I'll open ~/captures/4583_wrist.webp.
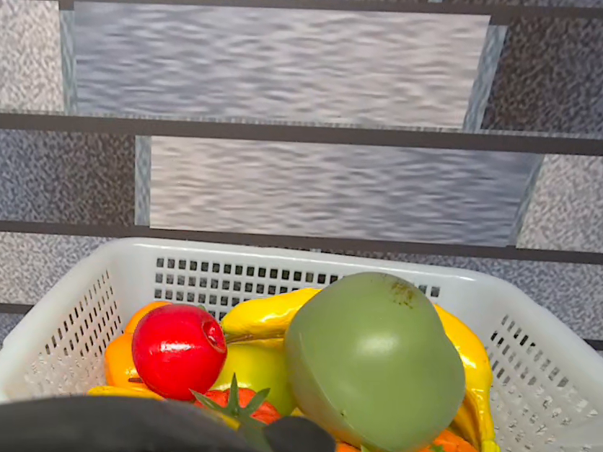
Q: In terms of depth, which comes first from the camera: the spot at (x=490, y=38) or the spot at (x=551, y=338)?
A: spot at (x=551, y=338)
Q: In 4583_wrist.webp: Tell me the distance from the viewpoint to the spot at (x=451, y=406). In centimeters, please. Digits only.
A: 28.8
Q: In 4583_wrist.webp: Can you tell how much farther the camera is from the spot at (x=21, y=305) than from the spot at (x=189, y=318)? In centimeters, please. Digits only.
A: 14.5
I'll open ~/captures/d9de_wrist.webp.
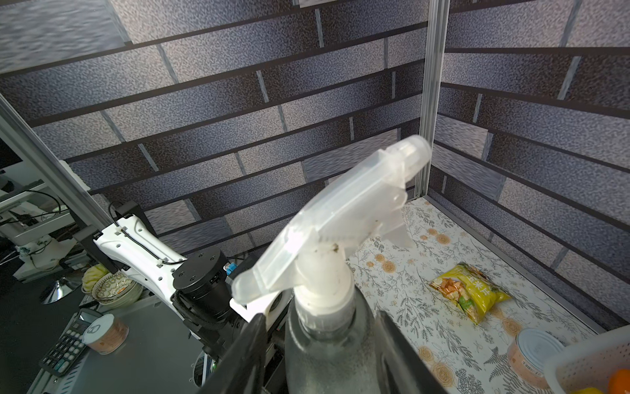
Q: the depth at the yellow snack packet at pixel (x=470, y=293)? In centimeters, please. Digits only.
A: 52.6
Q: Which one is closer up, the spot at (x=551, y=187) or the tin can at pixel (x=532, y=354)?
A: tin can at pixel (x=532, y=354)
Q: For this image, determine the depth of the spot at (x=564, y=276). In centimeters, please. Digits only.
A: 52.2
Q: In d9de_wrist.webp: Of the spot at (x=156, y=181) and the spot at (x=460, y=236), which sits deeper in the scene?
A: spot at (x=460, y=236)
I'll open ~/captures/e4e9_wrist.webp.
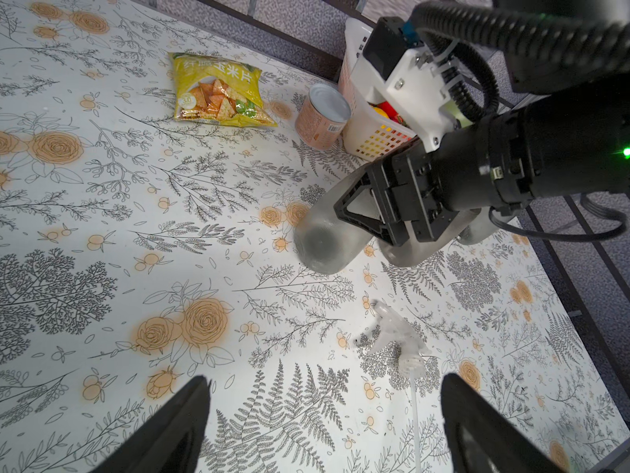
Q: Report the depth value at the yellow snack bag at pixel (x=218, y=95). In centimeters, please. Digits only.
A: 34.6
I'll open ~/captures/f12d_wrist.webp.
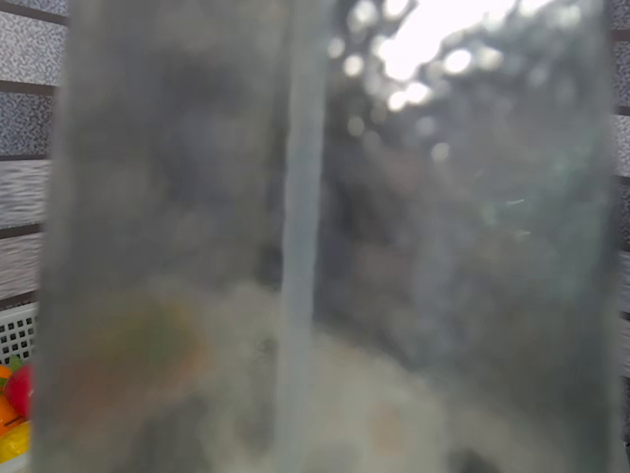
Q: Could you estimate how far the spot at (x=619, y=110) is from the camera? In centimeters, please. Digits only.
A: 55.2
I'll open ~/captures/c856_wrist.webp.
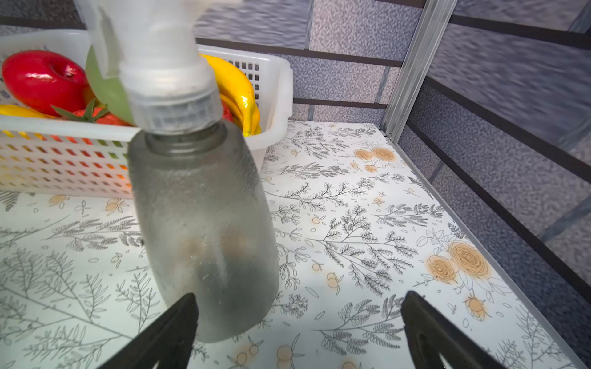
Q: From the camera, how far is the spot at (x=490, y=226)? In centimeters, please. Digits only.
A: 30.0
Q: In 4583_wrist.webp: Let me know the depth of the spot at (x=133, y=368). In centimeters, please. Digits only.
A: 32.1
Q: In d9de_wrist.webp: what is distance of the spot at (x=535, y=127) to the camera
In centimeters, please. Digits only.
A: 49.2
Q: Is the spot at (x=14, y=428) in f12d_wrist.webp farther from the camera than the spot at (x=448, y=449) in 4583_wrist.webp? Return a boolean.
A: true
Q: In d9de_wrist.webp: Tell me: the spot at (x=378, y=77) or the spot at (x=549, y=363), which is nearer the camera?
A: spot at (x=549, y=363)
